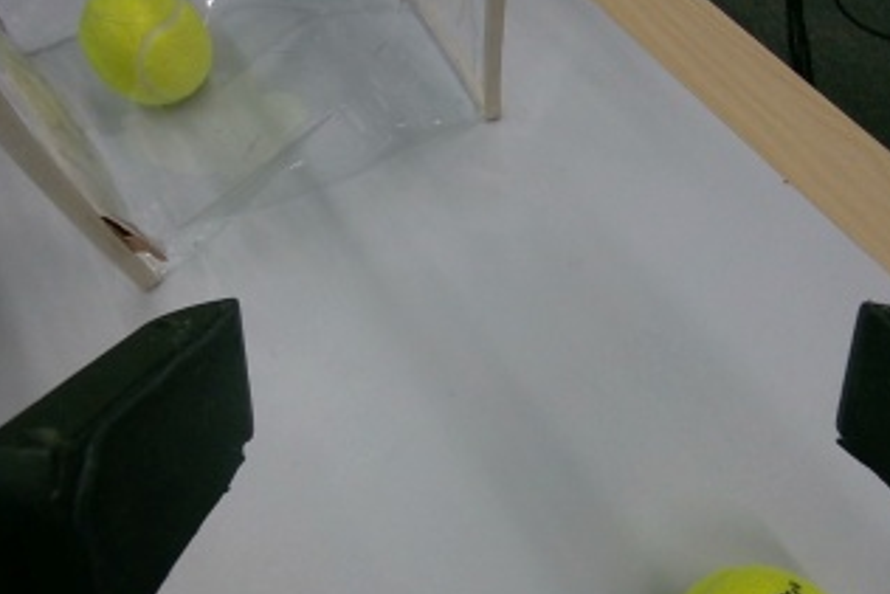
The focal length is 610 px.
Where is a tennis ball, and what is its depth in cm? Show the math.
Position in the image: (142, 29)
Opposite edges: (104, 81), (185, 0)
Size in pixels = √((185 - 104)² + (81 - 0)²) = 115 px
Real size ≈ 6.4 cm
Distance from the camera = focal length × real size / size in pixels = 610 × 6.4 / 115 = 33.9 cm
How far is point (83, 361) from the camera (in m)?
0.30
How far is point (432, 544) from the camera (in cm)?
26.5
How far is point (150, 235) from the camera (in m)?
0.33
